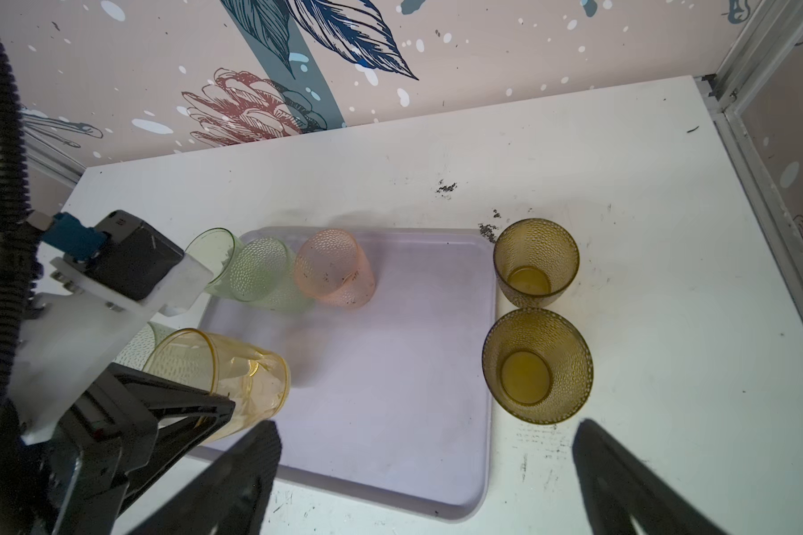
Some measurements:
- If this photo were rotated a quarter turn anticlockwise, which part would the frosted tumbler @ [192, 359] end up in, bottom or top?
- bottom
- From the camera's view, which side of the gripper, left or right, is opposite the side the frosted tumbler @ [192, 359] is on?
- right
